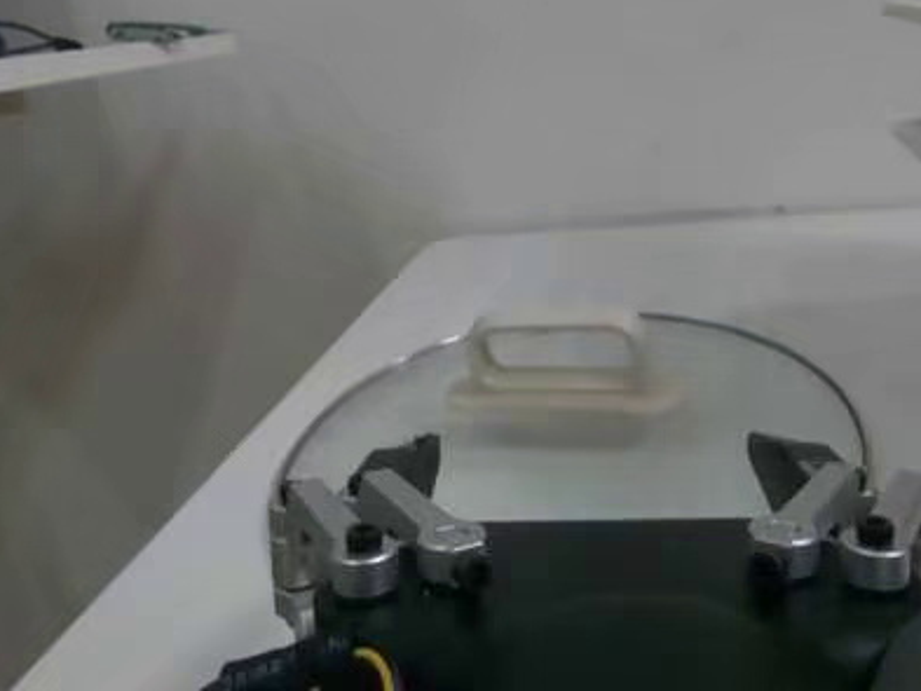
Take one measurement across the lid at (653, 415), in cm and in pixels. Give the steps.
Real size ≈ 28.7 cm
Opposite edges: (316, 422), (853, 412)
Apparent size = √((853 - 316)² + (422 - 412)²) = 537 px
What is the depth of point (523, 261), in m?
0.654
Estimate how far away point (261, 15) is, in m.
0.702
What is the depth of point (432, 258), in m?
0.692
